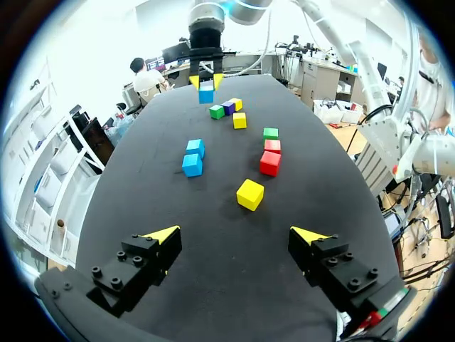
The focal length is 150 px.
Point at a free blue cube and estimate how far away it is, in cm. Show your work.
Position in the image: (192, 165)
Edges: (190, 154), (193, 176)
Span in the image = √((193 - 190)² + (176 - 154)²) = 22 px
Real span ≈ 4.1 cm
Distance from the camera = focal length × real span / span in the image = 150 × 4.1 / 22 = 28.0 cm
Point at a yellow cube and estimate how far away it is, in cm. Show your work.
Position in the image: (250, 194)
Edges: (243, 206), (256, 183)
Span in the image = √((256 - 243)² + (206 - 183)²) = 26 px
Real span ≈ 4.0 cm
Distance from the camera = focal length × real span / span in the image = 150 × 4.0 / 26 = 23.1 cm
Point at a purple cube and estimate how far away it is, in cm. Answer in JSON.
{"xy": [228, 106], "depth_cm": 39.6}
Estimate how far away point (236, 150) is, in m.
0.318
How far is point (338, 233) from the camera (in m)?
0.180
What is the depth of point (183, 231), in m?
0.213
